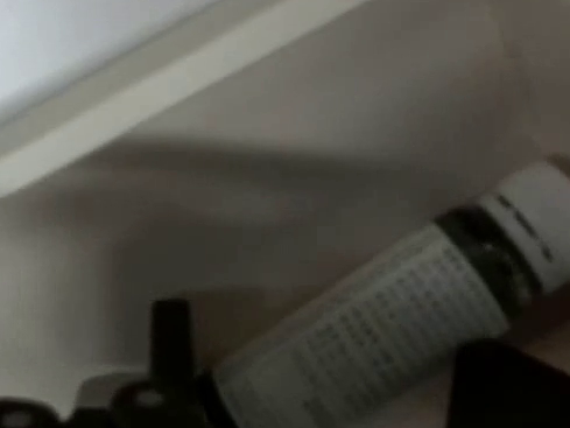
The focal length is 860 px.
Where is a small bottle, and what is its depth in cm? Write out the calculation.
Position in the image: (440, 293)
Edge pixels: (372, 261), (439, 367)
Size in the image = √((439 − 372)² + (367 − 261)²) = 125 px
True size ≈ 2.3 cm
Depth = focal length × true size ÷ size in the image = 860 × 2.3 ÷ 125 = 15.8 cm
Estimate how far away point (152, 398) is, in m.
0.123
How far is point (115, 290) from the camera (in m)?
0.164
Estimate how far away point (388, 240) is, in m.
0.166
